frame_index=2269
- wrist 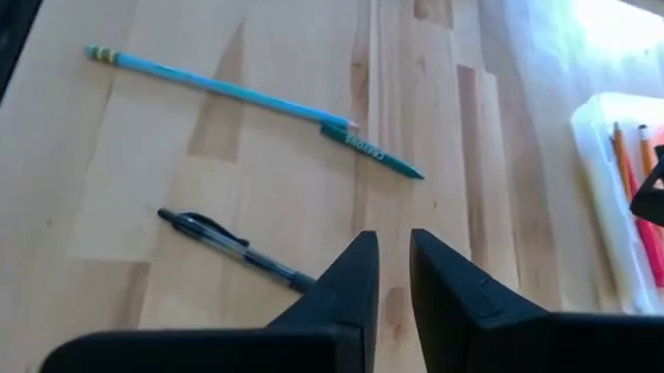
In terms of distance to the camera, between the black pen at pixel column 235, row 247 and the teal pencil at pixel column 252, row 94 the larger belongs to the teal pencil.
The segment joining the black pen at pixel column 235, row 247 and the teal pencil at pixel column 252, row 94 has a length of 0.108 m.
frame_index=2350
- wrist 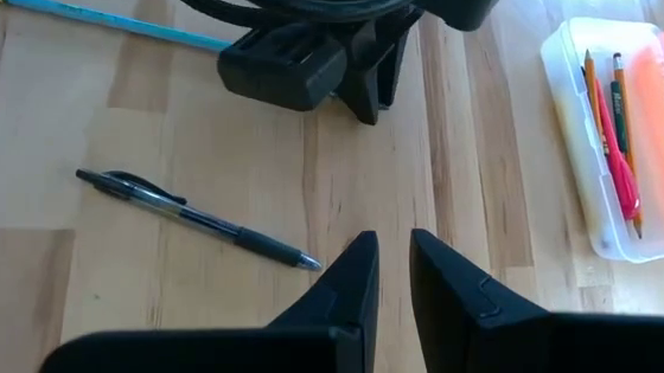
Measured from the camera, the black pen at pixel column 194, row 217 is 0.220 m away.
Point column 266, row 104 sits 0.251 m from the camera.
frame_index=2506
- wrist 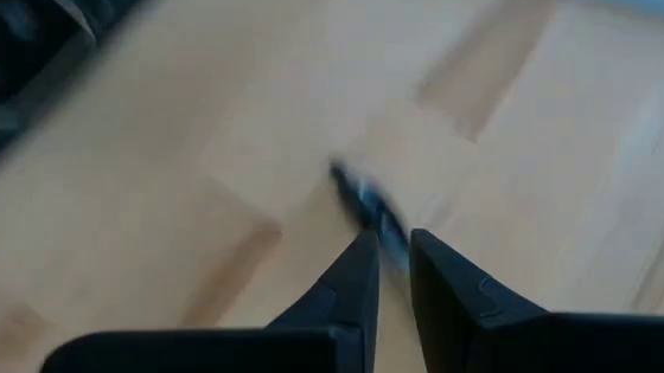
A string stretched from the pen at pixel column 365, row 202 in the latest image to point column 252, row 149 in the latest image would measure 0.045 m.
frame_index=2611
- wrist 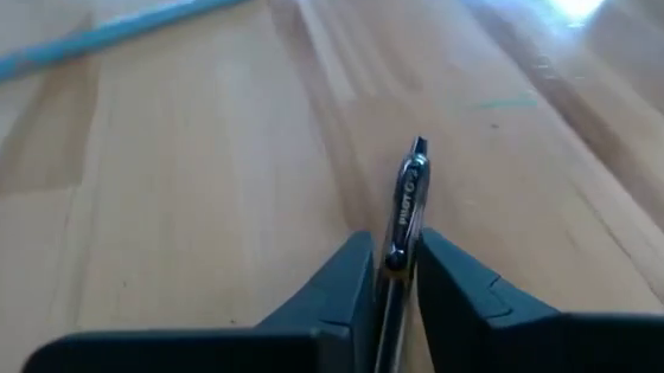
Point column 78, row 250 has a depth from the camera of 0.097 m.
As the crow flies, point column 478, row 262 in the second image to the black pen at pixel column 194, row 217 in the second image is 0.195 m.
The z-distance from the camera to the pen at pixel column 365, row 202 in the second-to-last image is 0.137 m.
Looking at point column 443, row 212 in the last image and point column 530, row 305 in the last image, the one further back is point column 443, row 212 in the last image.
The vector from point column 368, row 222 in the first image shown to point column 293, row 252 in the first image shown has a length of 0.057 m.
